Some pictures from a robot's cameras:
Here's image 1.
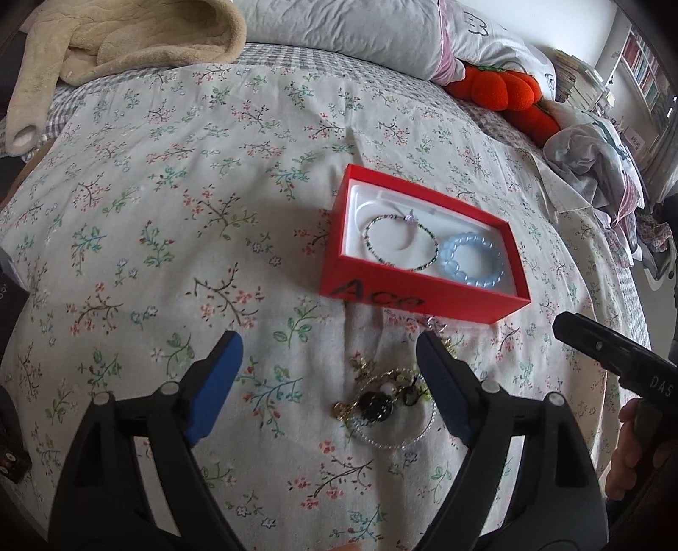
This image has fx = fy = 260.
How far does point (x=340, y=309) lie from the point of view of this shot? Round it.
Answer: 20 cm
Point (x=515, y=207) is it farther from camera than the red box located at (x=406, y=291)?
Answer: yes
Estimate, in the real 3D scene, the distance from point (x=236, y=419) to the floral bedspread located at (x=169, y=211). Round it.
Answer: 18 cm
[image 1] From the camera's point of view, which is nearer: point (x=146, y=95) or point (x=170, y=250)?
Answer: point (x=170, y=250)
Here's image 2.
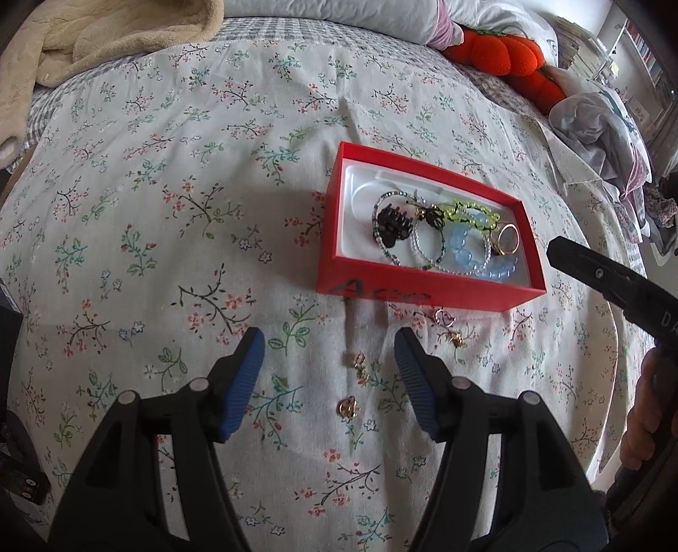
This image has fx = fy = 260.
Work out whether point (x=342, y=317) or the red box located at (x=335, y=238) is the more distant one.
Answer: point (x=342, y=317)
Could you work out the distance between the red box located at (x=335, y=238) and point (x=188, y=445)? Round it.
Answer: 11 cm
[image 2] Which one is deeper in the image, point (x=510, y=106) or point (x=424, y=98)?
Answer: point (x=510, y=106)
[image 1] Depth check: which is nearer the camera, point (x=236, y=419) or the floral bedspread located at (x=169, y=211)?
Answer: point (x=236, y=419)
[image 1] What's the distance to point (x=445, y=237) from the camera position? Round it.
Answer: 21 cm
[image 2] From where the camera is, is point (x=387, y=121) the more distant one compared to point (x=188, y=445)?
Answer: yes
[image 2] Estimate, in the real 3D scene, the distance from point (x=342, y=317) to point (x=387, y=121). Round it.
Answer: 26 cm
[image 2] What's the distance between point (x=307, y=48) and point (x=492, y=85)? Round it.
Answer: 53 cm
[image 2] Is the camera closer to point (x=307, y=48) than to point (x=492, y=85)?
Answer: yes
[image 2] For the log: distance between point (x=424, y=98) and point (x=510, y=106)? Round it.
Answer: 32 cm
